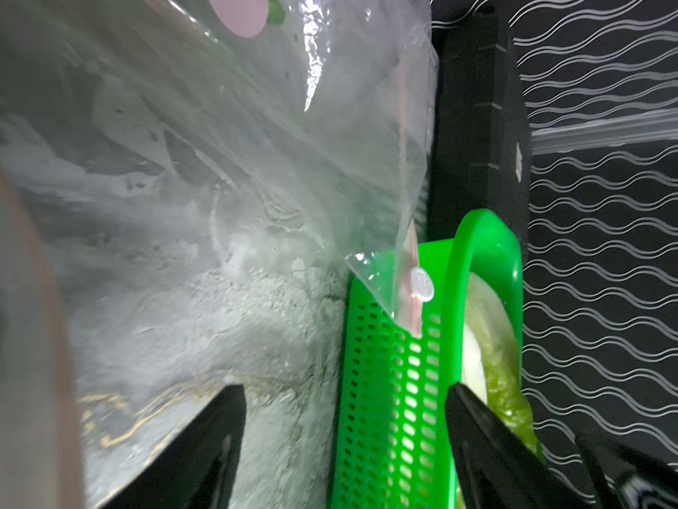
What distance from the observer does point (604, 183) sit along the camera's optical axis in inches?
21.24

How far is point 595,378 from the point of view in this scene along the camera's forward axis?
0.516 m

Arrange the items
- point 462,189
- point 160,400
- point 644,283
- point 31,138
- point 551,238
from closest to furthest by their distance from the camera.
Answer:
point 31,138 < point 160,400 < point 462,189 < point 644,283 < point 551,238

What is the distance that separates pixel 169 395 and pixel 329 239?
0.407 ft

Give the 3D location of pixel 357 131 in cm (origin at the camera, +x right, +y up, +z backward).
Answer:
(1.5, 9.4, -22.7)

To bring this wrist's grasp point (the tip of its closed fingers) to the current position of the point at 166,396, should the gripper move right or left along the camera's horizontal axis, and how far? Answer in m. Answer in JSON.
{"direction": "left", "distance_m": 0.078}

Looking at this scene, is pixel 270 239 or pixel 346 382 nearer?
pixel 270 239

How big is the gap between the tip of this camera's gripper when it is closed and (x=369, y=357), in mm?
106

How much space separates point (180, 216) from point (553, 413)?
71.2 centimetres

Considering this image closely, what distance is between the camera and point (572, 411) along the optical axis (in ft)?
1.749

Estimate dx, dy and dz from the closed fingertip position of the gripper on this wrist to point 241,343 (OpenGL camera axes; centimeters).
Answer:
(-5.5, 0.2, -5.9)

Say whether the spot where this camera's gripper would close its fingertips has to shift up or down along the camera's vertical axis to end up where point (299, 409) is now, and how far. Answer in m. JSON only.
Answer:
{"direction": "down", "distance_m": 0.051}

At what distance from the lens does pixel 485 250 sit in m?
0.273

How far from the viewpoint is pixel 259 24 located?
5.97 inches

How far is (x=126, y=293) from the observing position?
11.5 cm

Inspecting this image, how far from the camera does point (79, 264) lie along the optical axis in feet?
0.341

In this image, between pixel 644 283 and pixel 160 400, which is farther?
pixel 644 283

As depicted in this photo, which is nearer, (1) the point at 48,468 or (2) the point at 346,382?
(1) the point at 48,468

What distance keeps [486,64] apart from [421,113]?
0.304ft

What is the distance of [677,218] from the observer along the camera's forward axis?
46.9 centimetres

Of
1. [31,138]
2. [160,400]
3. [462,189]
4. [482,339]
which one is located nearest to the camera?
[31,138]

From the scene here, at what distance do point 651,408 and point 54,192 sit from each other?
30.02 inches

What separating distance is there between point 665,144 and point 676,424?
44.5cm

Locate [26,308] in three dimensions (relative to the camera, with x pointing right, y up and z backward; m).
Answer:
(-0.100, -0.016, -0.095)

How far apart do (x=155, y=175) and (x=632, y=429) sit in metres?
0.744

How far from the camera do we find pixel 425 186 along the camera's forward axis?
0.335 meters

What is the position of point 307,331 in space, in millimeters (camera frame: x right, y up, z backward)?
(-21, -48, -197)
